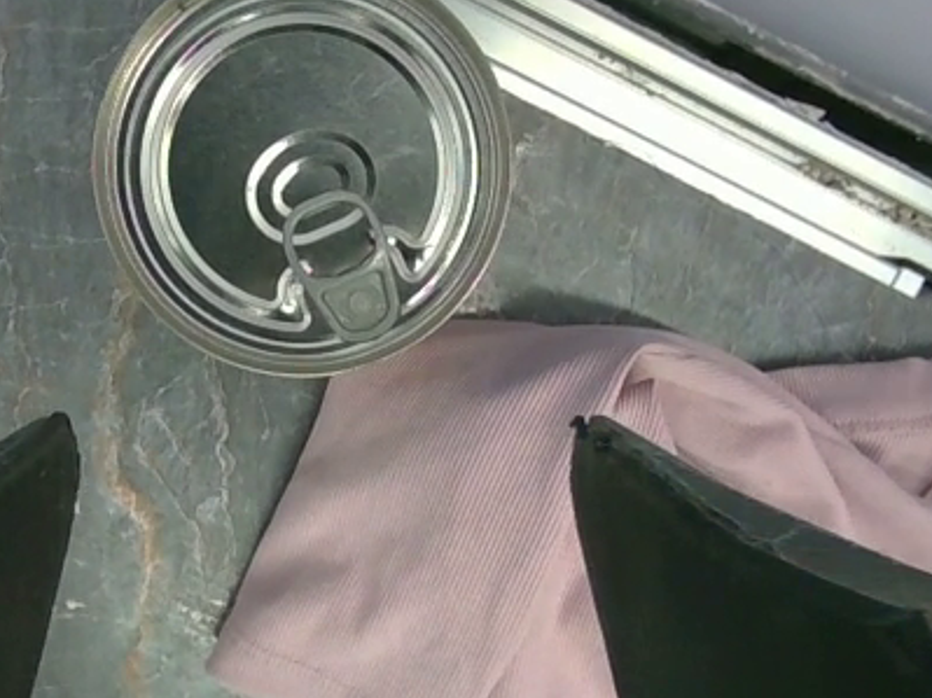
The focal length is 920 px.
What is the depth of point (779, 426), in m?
0.27
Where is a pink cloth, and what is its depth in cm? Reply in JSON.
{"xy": [412, 612], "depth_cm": 26.9}
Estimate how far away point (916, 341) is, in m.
0.30
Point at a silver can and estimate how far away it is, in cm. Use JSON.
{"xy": [302, 150], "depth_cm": 18.8}
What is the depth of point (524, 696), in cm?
26.7
